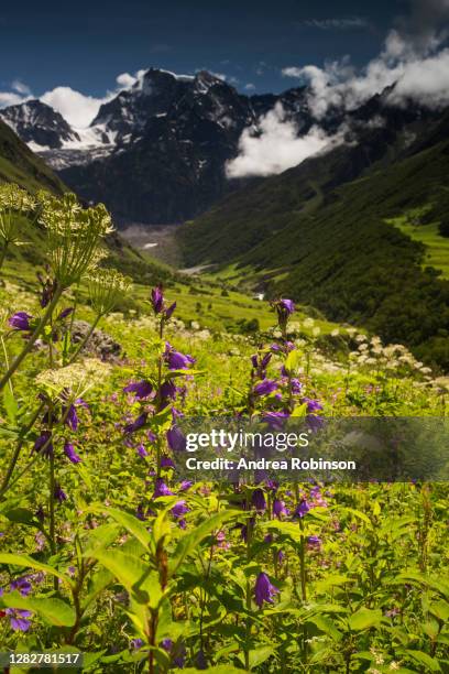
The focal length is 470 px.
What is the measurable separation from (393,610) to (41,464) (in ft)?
18.4

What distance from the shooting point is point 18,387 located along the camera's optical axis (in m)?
11.1

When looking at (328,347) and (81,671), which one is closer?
(81,671)

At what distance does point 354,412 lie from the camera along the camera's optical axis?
38.2 feet

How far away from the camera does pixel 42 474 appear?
643 centimetres

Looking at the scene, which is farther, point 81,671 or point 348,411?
point 348,411

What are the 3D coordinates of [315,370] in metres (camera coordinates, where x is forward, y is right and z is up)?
(12.64, 2.45, -0.91)

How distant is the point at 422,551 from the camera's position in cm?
538

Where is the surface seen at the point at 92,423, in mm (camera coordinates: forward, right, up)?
(10000, -2806, -1843)

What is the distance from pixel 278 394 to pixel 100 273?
172 cm

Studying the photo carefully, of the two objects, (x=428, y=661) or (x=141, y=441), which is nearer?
(x=428, y=661)

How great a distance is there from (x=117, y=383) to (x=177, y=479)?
17.3ft

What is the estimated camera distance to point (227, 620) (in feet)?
15.0

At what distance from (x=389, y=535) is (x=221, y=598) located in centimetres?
282

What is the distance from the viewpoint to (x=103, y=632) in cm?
382

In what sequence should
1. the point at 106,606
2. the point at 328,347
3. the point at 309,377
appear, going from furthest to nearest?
the point at 328,347
the point at 309,377
the point at 106,606

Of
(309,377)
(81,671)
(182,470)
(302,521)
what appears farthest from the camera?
(309,377)

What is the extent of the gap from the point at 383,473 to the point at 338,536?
8.70ft

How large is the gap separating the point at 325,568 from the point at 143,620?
14.9ft

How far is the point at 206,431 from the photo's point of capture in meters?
8.49

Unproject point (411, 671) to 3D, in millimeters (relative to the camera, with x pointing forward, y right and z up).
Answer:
(2834, 1128, -2020)

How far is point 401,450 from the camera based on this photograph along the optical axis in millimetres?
9695

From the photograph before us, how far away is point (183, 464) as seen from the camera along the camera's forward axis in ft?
26.2
